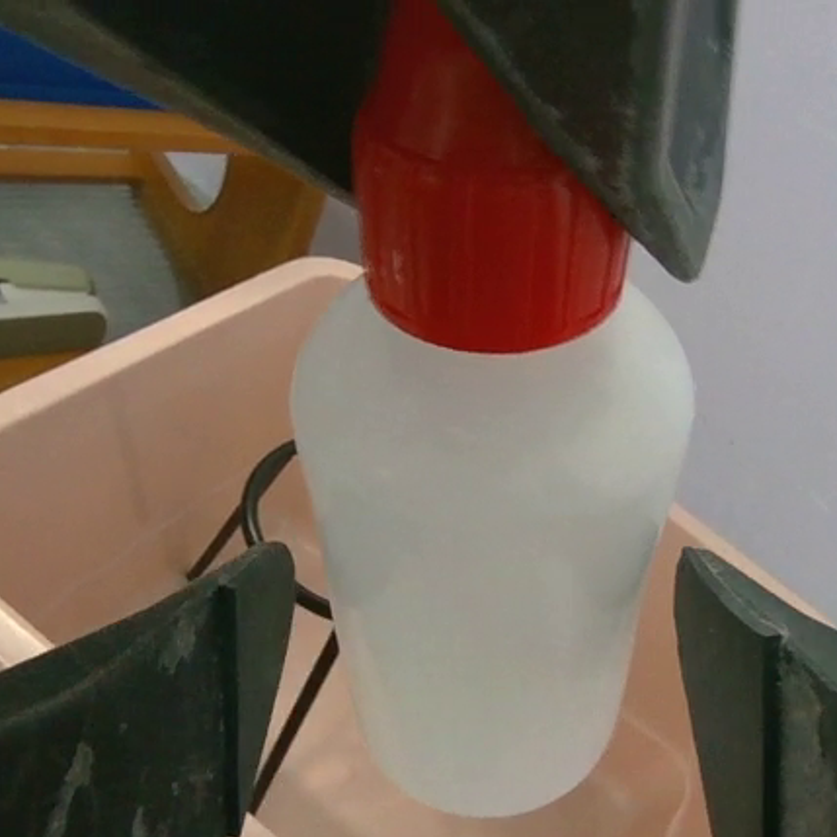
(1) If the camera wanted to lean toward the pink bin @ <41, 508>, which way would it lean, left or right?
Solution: Left.
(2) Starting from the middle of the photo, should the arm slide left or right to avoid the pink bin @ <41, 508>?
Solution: Right.
